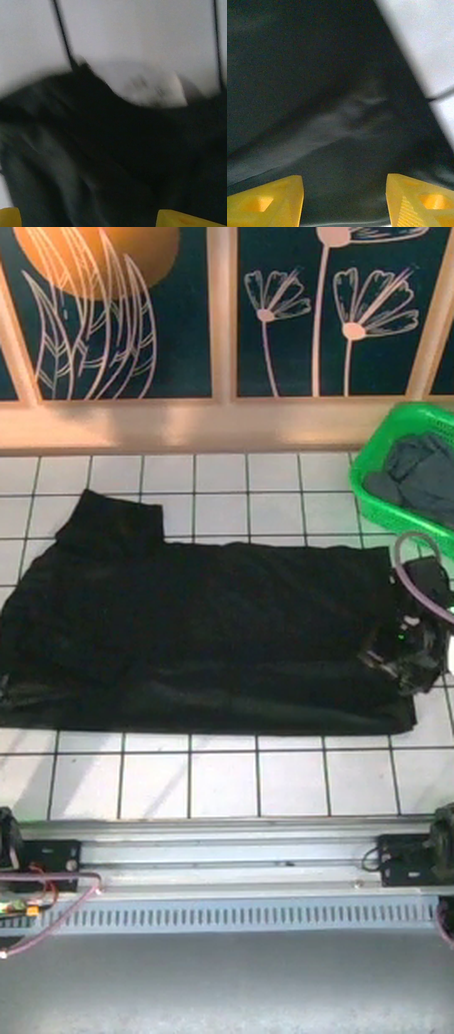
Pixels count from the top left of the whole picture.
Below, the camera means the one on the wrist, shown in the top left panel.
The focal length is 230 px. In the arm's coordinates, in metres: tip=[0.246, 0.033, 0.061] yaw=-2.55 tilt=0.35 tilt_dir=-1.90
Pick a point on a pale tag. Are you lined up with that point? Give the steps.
Pale tag: at (146, 85)
Where the gripper would land: (69, 180)
Error right in the picture ≈ 0.055 m
Error up in the picture ≈ 0.053 m
Picture right, in the arm's axes = (cos(yaw), sin(yaw)) = (cos(-2.55), sin(-2.55)) = (-0.830, -0.558)
Picture up, in the arm's axes = (-sin(yaw), cos(yaw)) = (0.558, -0.830)
Move = error right * picture right + error up * picture up = 0.055 * (-0.830, -0.558) + 0.053 * (0.558, -0.830) = (-0.016, -0.075) m
Target = tip + move = (0.246, 0.033) + (-0.016, -0.075) = (0.230, -0.042) m
Distance to move = sqrt((-0.016)^2 + (-0.075)^2) = 0.077 m
Lined up (within 0.02 m)? 0.077 >= 0.02, so no
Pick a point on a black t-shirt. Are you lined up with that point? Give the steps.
Black t-shirt: at (132, 188)
Where the gripper would land: (69, 180)
Error right in the picture ≈ 0.040 m
Error up in the picture ≈ -0.009 m
Picture right, in the arm's axes = (cos(yaw), sin(yaw)) = (cos(-2.55), sin(-2.55)) = (-0.830, -0.558)
Picture up, in the arm's axes = (-sin(yaw), cos(yaw)) = (0.558, -0.830)
Move = error right * picture right + error up * picture up = 0.040 * (-0.830, -0.558) + (-0.009) * (0.558, -0.830) = (-0.038, -0.015) m
Target = tip + move = (0.246, 0.033) + (-0.038, -0.015) = (0.208, 0.018) m
Distance to move = sqrt((-0.038)^2 + (-0.015)^2) = 0.041 m
Lined up (within 0.02 m)? 0.041 >= 0.02, so no
